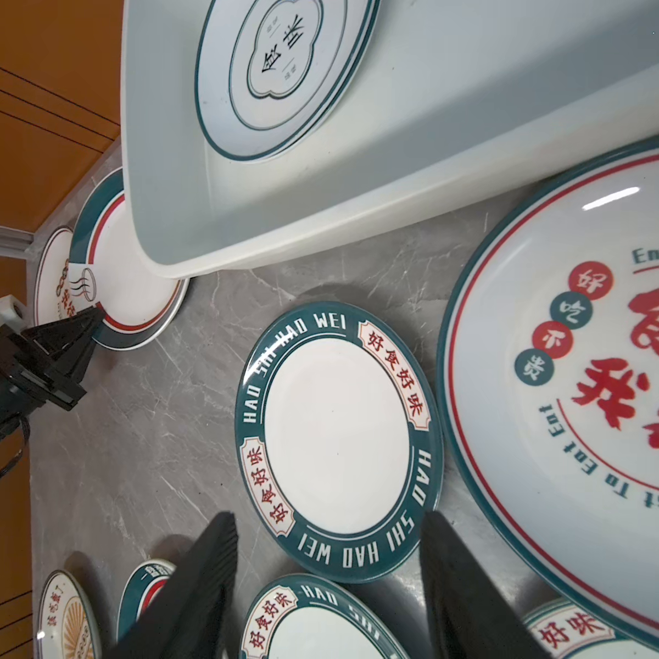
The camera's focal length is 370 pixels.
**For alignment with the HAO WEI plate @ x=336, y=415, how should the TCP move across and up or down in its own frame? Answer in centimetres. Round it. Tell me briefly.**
Shift 1 centimetre right and 10 centimetres down.

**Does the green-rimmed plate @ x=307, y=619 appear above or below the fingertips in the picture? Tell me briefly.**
The green-rimmed plate @ x=307, y=619 appears below the fingertips in the picture.

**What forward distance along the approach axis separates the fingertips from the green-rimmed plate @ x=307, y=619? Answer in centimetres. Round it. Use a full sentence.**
The axial distance from the jaws to the green-rimmed plate @ x=307, y=619 is 9 centimetres.

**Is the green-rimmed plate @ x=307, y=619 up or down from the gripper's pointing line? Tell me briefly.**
It's down in the gripper's frame.

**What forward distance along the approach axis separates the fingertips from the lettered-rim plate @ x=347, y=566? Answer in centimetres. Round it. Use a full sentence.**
The axial distance from the jaws to the lettered-rim plate @ x=347, y=566 is 9 centimetres.

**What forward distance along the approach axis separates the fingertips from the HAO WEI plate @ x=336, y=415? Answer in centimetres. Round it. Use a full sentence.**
The axial distance from the jaws to the HAO WEI plate @ x=336, y=415 is 15 centimetres.

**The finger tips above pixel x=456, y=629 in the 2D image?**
Yes.

